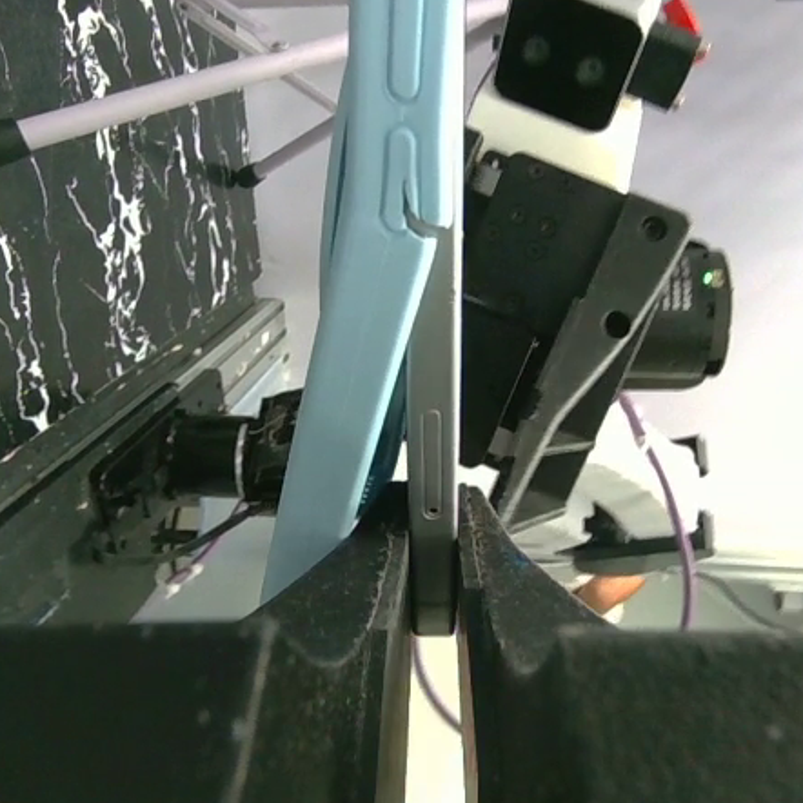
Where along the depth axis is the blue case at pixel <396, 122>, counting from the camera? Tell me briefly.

The depth of the blue case at pixel <396, 122> is 88 mm.

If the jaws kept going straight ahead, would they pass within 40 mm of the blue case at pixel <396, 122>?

no

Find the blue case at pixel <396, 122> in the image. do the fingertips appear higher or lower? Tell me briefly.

The fingertips are lower in the image.

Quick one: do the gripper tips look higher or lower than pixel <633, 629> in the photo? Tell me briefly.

The gripper tips are higher in the photo.

